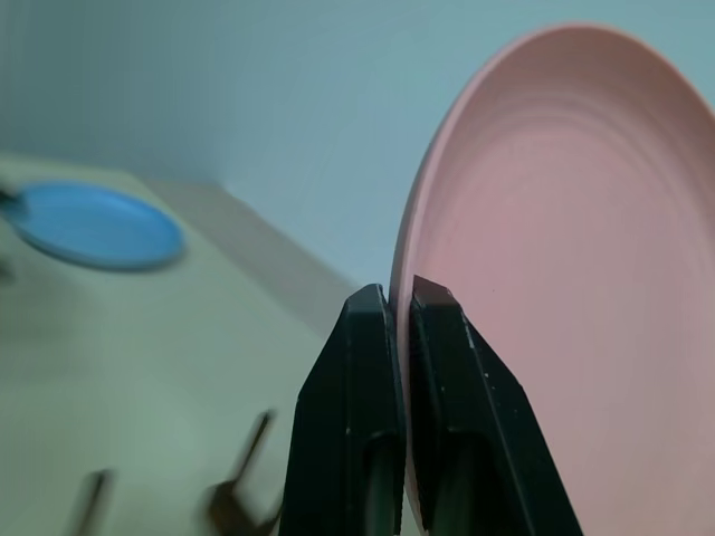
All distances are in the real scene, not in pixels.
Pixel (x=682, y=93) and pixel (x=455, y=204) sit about 9.9 centimetres from each other.
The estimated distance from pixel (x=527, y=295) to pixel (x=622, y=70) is 8.0 centimetres.
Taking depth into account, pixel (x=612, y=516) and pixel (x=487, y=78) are 14.1 centimetres apart.
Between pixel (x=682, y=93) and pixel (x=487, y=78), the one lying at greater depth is pixel (x=682, y=93).
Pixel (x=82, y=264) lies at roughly 46.4 centimetres from the camera.
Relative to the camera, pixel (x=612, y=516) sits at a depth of 14.1 centimetres.
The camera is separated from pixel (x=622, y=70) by 14.2 centimetres.
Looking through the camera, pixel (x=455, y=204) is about 12.3 centimetres away.
